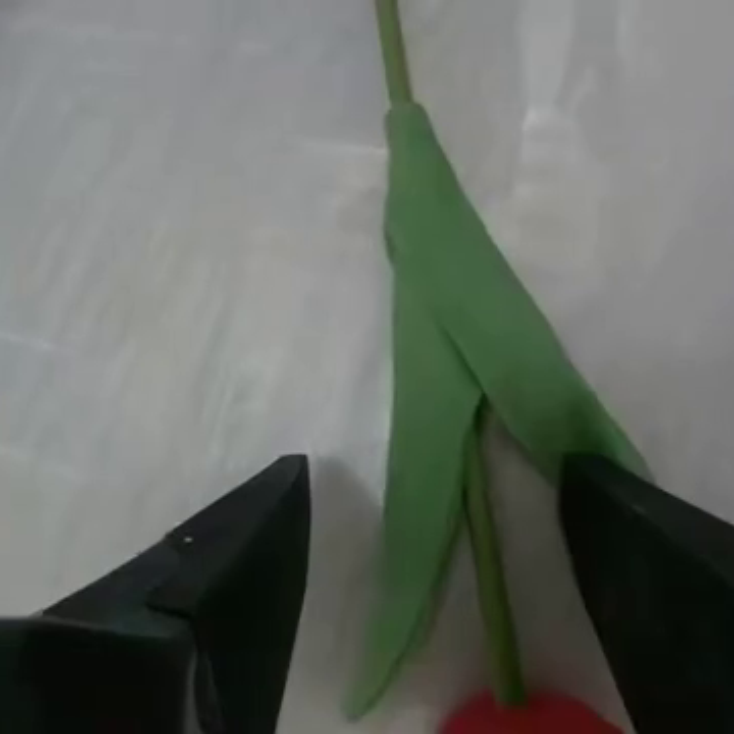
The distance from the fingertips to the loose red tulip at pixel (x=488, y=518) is 1.0 centimeters.
